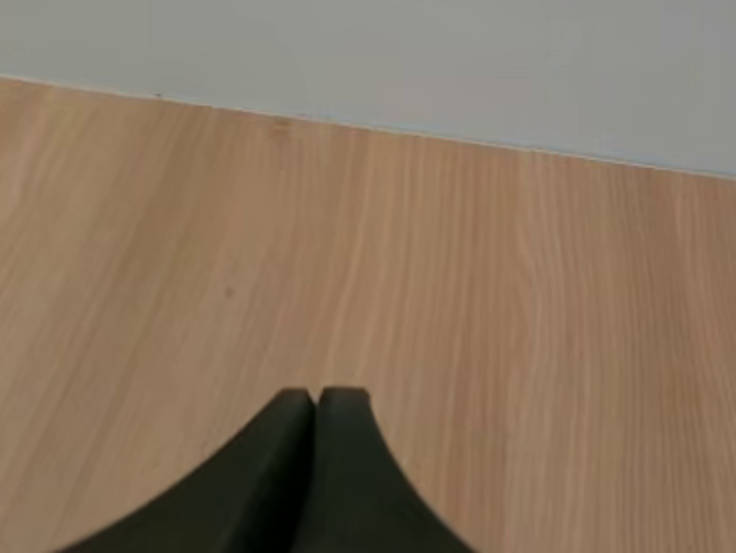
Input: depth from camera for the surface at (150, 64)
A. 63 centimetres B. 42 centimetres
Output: B. 42 centimetres
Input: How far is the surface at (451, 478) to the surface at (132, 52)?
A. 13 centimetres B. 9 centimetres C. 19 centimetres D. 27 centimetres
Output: D. 27 centimetres
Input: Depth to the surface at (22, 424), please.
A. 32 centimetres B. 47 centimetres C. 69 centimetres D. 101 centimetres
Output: A. 32 centimetres
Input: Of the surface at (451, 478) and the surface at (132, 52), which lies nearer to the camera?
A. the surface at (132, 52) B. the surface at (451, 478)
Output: B. the surface at (451, 478)
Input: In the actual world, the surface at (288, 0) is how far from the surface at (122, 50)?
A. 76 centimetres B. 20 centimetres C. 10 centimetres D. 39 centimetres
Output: C. 10 centimetres
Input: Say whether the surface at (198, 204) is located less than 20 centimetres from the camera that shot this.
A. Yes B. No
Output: B. No
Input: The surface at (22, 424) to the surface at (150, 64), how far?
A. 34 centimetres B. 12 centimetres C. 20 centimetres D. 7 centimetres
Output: C. 20 centimetres
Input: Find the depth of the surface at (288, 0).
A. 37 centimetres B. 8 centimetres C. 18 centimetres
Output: A. 37 centimetres
